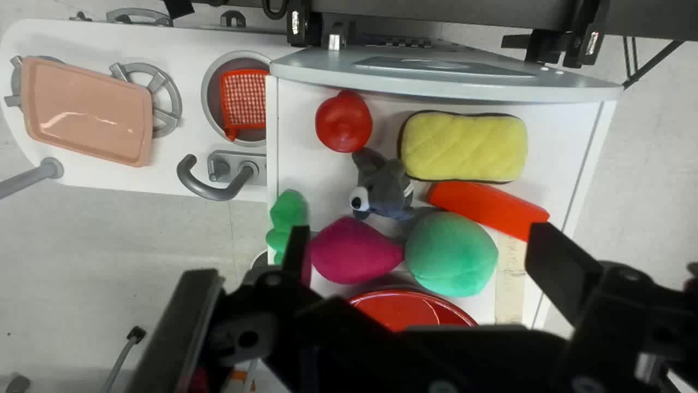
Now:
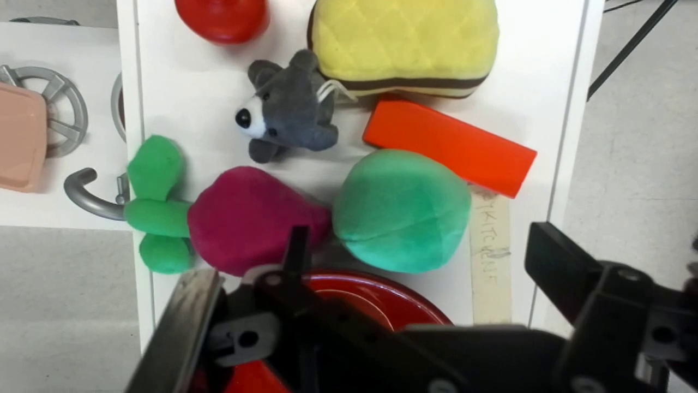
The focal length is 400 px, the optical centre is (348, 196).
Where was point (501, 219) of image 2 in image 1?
[520, 251]
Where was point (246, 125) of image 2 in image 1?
[358, 207]
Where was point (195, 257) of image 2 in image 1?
hidden
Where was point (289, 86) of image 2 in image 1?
[387, 186]
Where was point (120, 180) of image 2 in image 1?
[211, 160]
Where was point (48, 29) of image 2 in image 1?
[150, 31]
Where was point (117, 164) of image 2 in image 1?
[206, 144]
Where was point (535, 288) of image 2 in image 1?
[541, 293]
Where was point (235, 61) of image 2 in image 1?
hidden
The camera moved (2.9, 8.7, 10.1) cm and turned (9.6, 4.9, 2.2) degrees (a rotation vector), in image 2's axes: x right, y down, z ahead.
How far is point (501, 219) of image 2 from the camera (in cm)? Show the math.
Same point in image 1: (520, 251)
Lens distortion: small
Without the rotation = (520, 251) rotated by (-9.6, -4.9, -2.2) degrees = (489, 312)
Parallax in y = 312 - 219 = 93 px
Pixels from centre = 312 - 196 = 116 px
Depth = (focal length * move down - pixels from centre * move ahead) / parallax = (400 * 8.7 - 116 * 10.1) / 93 = (3480 - 1171.6) / 93 = 2308.4 / 93 = 24.8 cm
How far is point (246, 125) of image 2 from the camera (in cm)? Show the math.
Same point in image 1: (358, 207)
Lens distortion: small
Without the rotation = (358, 207) rotated by (-9.6, -4.9, -2.2) degrees = (325, 275)
Parallax in y = 275 - 125 = 150 px
Pixels from centre = 275 - 196 = 79 px
Depth = (focal length * move down - pixels from centre * move ahead) / parallax = (400 * 8.7 - 79 * 10.1) / 150 = (3480 - 797.9) / 150 = 2682.1 / 150 = 17.9 cm
